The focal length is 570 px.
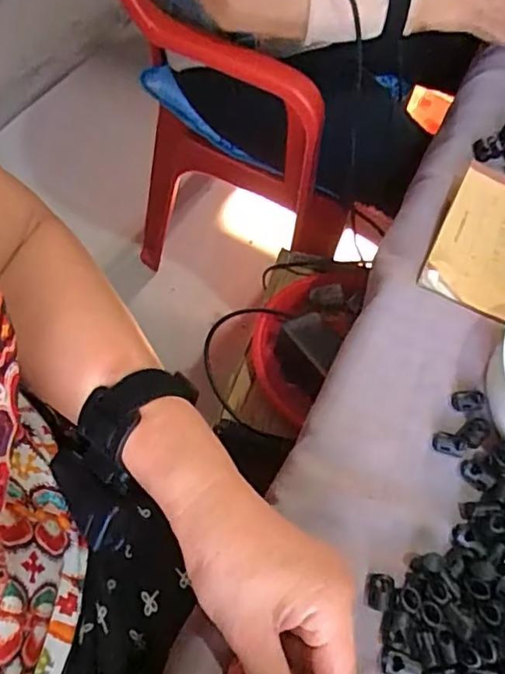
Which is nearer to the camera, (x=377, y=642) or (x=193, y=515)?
(x=193, y=515)

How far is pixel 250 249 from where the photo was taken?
1136 mm

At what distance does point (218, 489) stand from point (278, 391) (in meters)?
0.346

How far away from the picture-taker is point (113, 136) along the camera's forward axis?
1.345m

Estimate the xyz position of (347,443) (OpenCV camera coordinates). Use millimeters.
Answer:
(62, 70, 374)

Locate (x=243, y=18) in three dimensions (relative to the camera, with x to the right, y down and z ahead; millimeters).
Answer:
(-9, -322, 592)

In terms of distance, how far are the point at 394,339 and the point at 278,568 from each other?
208 mm

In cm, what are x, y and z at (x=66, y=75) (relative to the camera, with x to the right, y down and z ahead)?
(-42.9, -60.0, 132.6)

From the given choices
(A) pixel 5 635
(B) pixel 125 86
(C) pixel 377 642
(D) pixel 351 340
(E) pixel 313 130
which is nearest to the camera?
(A) pixel 5 635

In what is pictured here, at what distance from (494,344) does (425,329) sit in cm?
5.0

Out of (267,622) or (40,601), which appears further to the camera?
(40,601)

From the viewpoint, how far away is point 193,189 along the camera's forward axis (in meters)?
1.129

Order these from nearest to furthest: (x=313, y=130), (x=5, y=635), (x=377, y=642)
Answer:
(x=5, y=635) → (x=377, y=642) → (x=313, y=130)

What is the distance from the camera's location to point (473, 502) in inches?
14.08

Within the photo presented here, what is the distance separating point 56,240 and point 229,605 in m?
0.227

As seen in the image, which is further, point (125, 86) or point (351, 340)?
point (125, 86)

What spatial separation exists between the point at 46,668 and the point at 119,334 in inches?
8.47

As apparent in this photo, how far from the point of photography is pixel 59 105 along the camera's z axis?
1332 mm

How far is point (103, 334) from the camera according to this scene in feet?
1.066

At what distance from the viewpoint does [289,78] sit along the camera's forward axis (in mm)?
606

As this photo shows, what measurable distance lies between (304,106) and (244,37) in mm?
109

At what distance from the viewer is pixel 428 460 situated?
0.372 meters

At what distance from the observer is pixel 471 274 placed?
46.1 cm
